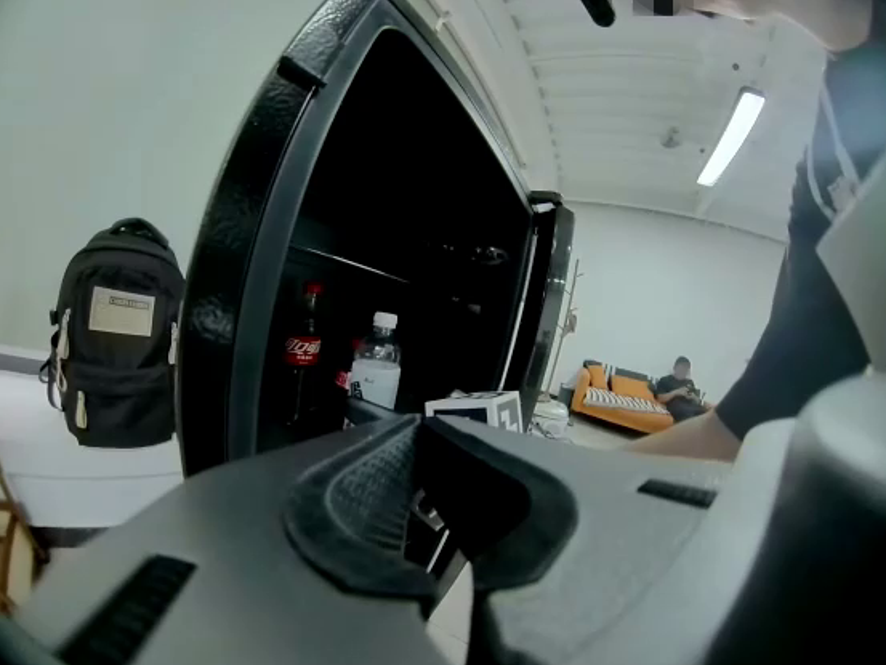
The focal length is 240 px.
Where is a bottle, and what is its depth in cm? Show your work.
Pixel: (375, 377)
Opposite edges: (356, 354), (400, 362)
Size in the image = sqrt((400 - 356)**2 + (362 - 354)**2) = 45 px
Real size ~ 5.8 cm
Depth = focal length * real size / size in the image = 240 * 5.8 / 45 = 30.9 cm
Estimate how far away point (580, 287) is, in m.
2.911
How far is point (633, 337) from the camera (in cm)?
248.5
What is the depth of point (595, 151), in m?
2.222
